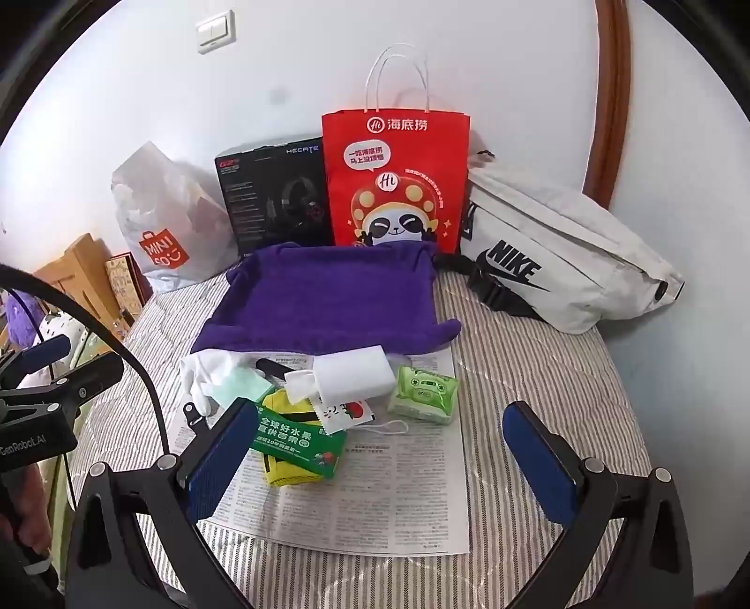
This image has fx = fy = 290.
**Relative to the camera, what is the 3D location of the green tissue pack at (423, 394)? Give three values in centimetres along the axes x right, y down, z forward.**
4.7, 8.3, 30.9

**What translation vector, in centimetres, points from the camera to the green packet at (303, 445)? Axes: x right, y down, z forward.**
-8.0, 13.0, 27.0

